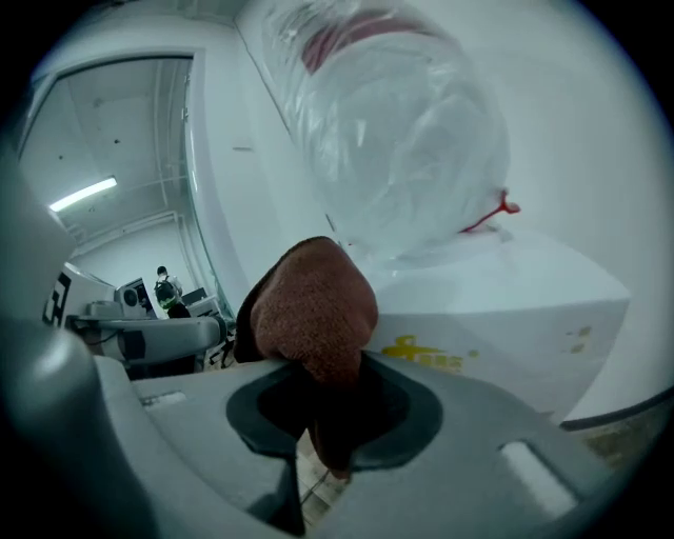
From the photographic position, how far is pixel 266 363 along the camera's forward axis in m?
0.07

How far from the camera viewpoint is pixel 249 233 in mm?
522

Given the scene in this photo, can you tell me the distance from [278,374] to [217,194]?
25.07 inches

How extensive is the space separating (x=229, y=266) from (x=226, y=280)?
0.05 m

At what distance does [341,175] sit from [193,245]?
4351 millimetres

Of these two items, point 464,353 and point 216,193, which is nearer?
point 464,353

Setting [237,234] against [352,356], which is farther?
[237,234]

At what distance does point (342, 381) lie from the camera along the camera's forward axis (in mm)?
77

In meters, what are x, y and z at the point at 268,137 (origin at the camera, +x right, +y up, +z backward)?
(-0.264, 0.506, -0.467)

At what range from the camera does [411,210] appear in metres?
0.12

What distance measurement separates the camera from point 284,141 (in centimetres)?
43.1

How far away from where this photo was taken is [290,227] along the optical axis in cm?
57.8

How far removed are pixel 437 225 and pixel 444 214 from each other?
0.038ft

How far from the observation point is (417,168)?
98 mm

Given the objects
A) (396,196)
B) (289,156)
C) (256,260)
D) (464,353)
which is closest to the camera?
(464,353)

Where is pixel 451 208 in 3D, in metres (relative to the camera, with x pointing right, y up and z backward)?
(0.092, 0.051, -0.108)

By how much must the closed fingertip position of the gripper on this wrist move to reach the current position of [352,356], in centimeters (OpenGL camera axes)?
(1.5, 0.7, 2.6)

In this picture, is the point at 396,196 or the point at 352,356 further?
the point at 396,196

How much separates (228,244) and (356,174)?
0.53 m

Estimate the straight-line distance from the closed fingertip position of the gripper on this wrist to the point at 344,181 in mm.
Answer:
140

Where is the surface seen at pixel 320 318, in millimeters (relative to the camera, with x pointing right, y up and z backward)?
(-10, -26, -86)

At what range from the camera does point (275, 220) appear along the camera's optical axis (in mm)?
591

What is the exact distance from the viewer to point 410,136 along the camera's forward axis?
0.09 meters

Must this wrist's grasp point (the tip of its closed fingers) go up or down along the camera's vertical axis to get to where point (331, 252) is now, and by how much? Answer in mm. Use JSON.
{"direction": "up", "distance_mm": 66}

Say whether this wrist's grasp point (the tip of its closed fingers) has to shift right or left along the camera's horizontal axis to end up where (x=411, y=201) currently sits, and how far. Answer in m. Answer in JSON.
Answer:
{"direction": "right", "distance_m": 0.065}

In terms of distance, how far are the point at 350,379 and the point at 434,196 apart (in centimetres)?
13.9

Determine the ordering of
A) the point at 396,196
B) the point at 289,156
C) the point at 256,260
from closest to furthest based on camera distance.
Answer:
the point at 396,196 → the point at 289,156 → the point at 256,260
